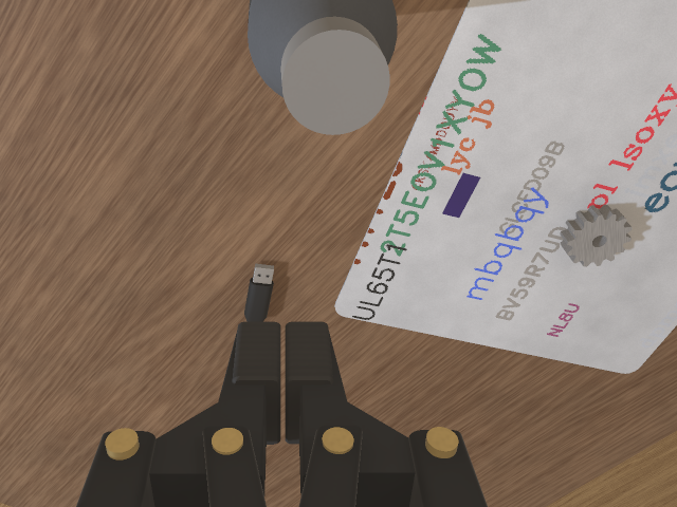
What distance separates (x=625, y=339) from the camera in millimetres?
461

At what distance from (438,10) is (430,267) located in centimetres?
16.1

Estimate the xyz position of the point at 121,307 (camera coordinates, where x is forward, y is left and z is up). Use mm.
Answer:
(400, 145, -36)

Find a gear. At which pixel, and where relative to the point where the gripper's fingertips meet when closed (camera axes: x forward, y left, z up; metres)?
(596, 236), offset (0.270, -0.168, 0.030)

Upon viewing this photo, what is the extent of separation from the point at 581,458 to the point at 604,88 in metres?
0.340

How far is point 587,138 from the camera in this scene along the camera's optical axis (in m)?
0.361

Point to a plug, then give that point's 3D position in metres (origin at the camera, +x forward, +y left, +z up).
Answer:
(259,294), at (0.392, 0.051, -0.026)

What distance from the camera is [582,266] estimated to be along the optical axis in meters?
0.417

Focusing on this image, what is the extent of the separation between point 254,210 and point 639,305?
0.276 metres

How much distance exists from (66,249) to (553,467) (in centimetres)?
44.0

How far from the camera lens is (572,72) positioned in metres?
0.336

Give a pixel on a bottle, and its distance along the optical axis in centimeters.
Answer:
(325, 58), 16.6 centimeters

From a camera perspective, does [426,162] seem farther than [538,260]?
No

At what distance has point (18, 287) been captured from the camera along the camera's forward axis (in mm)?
382

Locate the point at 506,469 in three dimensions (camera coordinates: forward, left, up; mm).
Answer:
(545, -145, -188)

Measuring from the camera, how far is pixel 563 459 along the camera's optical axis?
54.4cm

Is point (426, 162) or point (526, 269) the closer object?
point (426, 162)

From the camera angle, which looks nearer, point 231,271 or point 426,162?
point 426,162

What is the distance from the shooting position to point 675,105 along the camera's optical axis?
1.163ft

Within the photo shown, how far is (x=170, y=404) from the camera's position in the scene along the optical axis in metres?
0.458
